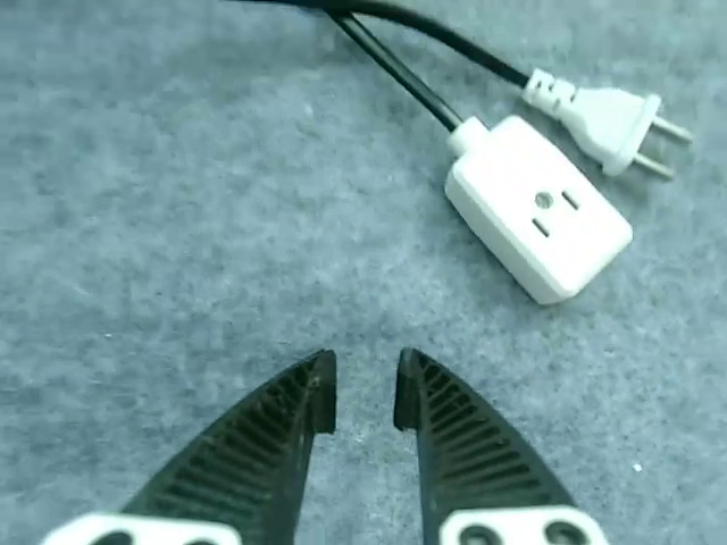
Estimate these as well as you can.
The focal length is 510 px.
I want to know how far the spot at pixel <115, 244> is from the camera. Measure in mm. Close to 159 mm.
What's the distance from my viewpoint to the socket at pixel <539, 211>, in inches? Close to 5.6 in.
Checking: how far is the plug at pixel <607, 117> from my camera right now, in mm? Somewhere near 162 mm.
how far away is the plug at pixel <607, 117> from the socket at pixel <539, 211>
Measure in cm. Estimated: 4.5 cm.
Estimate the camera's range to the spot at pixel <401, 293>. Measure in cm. The spot at pixel <401, 293> sits about 16.0 cm away.
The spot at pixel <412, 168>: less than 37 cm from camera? yes
